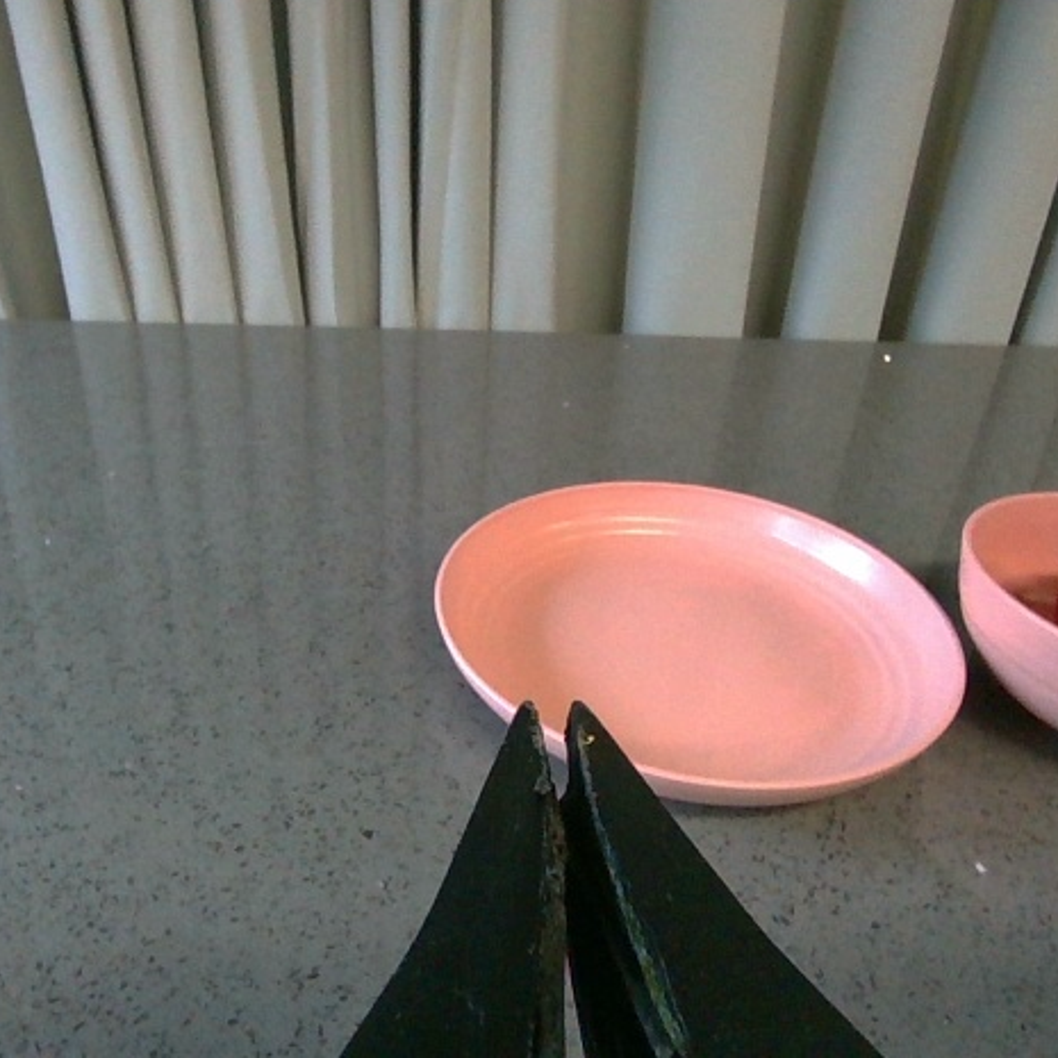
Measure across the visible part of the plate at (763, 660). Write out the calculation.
Actual size ≈ 18.8 cm
Opposite edges: (445, 558), (948, 725)
Size in the image = sqrt((948 - 445)^2 + (725 - 558)^2) = 530 px
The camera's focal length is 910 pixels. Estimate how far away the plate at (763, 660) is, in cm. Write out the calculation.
Depth = focal length * actual size / size in the image = 910 * 18.8 / 530 = 32.3 cm
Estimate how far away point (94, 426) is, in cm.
55.0
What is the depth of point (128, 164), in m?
0.66
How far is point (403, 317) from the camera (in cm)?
72.6
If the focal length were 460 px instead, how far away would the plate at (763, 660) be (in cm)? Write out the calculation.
Depth = focal length * actual size / size in the image = 460 * 18.8 / 530 = 16.3 cm
